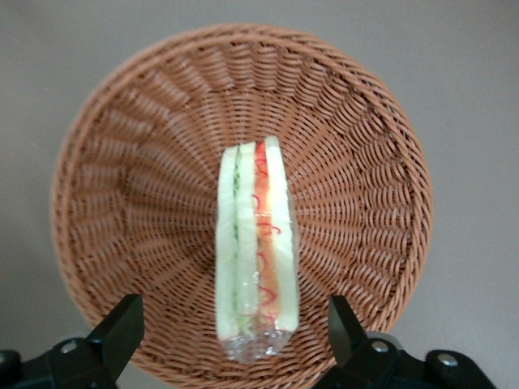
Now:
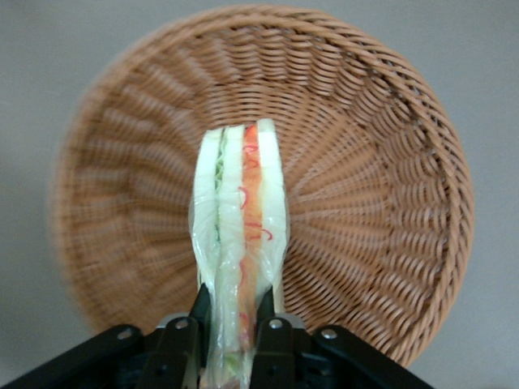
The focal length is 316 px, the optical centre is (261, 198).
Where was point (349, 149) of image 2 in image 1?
[329, 155]
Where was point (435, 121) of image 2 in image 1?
[404, 134]
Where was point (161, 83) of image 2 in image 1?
[161, 88]
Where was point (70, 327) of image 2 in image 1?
[55, 321]
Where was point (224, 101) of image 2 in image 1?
[217, 107]
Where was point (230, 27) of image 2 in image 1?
[231, 43]
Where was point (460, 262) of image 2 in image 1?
[420, 254]
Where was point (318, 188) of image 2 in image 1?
[301, 189]
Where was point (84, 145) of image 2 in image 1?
[84, 143]
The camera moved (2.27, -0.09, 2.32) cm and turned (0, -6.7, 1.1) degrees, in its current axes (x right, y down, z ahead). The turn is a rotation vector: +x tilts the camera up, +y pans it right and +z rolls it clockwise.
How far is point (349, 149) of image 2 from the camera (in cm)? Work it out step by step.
Same point in image 1: (329, 155)
Lens distortion: small
With the camera's turn undone = (329, 155) rotated by (0, 6.7, -1.1) degrees = (368, 152)
Parallax in x = 368 - 349 = 19 px
Pixels from centre = 368 - 261 = 107 px
Depth = (focal length * move right - pixels from centre * move ahead) / parallax = (316 * 2.27 - 107 * 2.32) / 19 = (717.32 - 248.24) / 19 = 469.08 / 19 = 24.7 cm
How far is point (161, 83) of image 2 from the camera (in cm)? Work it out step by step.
Same point in image 1: (161, 88)
Lens distortion: small
With the camera's turn undone = (161, 88) rotated by (0, 6.7, -1.1) degrees = (198, 93)
Parallax in x = 198 - 161 = 37 px
Pixels from centre = 198 - 261 = -63 px
Depth = (focal length * move right - pixels from centre * move ahead) / parallax = (316 * 2.27 - (-63) * 2.32) / 37 = (717.32 - (-146.16)) / 37 = 863.48 / 37 = 23.3 cm
